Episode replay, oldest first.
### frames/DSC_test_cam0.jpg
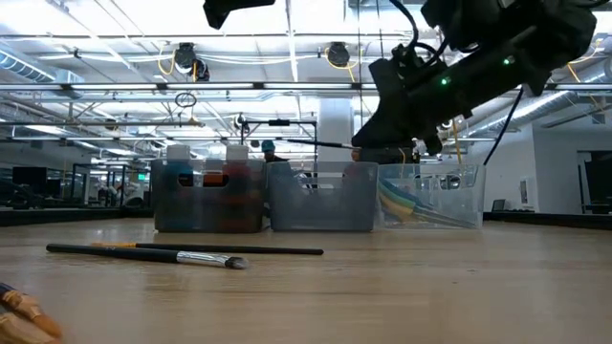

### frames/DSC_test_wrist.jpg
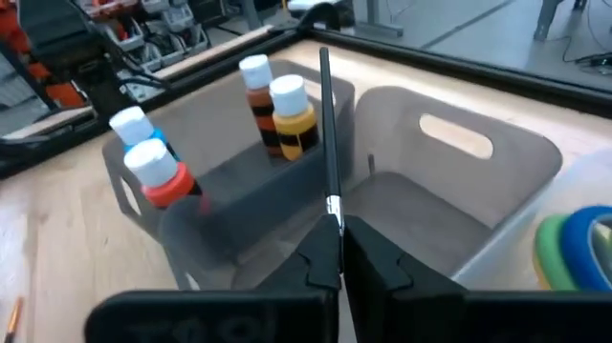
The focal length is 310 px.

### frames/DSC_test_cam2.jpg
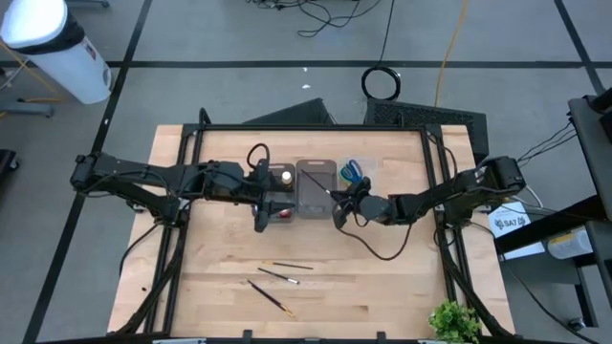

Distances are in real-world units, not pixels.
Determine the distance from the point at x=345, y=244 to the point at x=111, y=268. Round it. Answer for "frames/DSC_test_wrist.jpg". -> Close to 27 cm.
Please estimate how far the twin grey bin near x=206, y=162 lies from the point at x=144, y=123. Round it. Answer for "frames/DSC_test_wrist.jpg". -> Close to 9 cm.
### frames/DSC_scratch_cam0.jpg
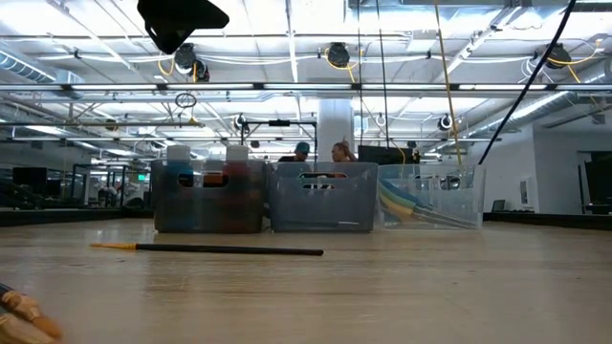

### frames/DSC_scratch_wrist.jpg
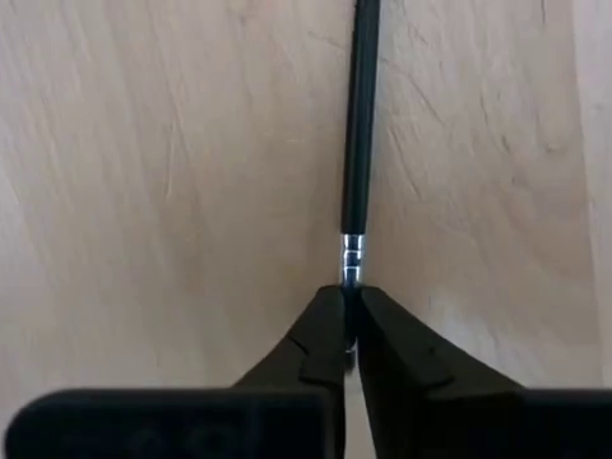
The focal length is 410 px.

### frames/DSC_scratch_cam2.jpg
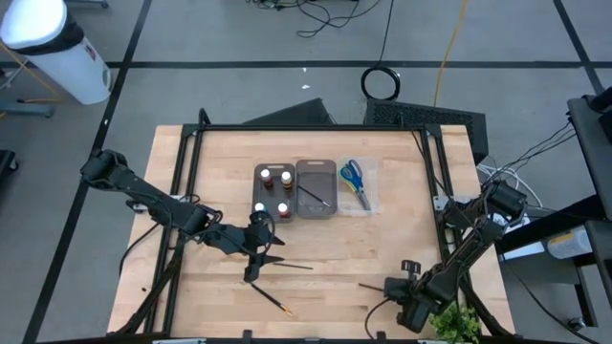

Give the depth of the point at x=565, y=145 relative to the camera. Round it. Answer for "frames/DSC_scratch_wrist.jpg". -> I'd estimate 7 cm.
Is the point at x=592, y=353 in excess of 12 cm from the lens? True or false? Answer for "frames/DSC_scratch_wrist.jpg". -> false
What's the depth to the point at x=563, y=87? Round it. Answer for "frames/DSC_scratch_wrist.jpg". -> 6 cm from the camera.
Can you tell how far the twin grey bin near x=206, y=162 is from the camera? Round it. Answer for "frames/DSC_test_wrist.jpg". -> Close to 34 cm.
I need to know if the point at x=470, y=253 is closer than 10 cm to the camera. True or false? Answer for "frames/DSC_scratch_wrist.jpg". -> true
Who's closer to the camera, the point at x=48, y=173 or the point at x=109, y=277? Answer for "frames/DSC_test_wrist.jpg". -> The point at x=109, y=277 is in front.
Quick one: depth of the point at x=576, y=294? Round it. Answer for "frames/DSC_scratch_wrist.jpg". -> Somewhere near 8 cm.
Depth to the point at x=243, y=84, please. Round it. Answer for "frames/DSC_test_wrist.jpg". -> 33 cm or so.
